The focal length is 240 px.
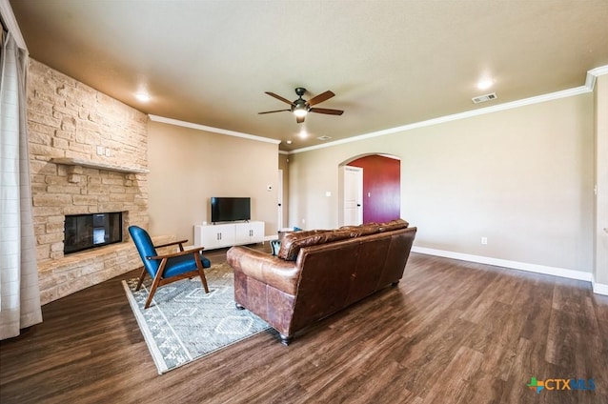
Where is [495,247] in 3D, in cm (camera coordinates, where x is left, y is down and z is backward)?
(-338, 80, -424)

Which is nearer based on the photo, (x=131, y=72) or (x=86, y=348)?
(x=86, y=348)

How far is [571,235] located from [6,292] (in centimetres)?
667

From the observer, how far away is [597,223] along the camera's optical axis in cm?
299

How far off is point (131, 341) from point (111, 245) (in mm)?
2545

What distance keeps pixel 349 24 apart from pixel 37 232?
4.11 m

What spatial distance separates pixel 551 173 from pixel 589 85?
4.09 feet

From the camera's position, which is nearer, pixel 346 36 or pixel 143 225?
pixel 346 36

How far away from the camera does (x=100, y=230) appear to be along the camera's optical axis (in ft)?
12.4

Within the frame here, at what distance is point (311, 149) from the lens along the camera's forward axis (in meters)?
7.50

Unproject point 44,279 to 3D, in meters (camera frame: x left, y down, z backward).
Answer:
(2.90, 0.87, -2.68)

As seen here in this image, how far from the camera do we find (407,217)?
17.7 feet

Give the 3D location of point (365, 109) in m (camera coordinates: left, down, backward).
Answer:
(-1.10, -1.66, -4.29)

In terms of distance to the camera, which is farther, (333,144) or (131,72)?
(333,144)

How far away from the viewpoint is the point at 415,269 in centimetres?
409

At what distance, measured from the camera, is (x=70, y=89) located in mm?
3239

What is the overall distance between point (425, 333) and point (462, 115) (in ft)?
13.6

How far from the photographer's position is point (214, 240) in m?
5.18

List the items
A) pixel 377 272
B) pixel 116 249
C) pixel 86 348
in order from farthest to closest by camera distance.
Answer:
1. pixel 116 249
2. pixel 377 272
3. pixel 86 348

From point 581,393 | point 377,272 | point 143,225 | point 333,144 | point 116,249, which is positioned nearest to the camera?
point 581,393

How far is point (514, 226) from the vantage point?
4.06 m

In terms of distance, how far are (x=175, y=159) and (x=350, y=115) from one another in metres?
3.66

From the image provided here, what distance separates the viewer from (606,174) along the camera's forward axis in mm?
2926
